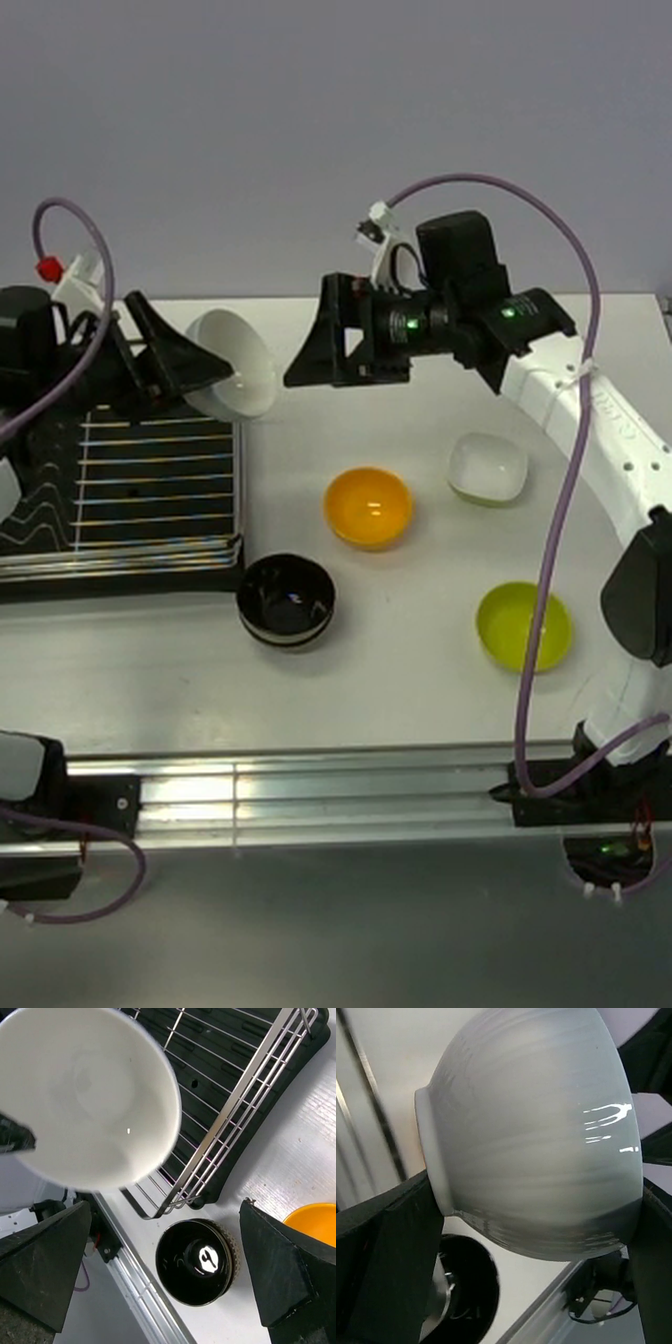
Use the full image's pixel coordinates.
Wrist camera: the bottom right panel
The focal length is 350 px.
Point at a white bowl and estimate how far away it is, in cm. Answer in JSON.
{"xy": [534, 1148], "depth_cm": 10.6}
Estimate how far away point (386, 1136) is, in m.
0.385
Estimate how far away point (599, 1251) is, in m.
0.121
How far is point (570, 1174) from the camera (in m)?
0.105
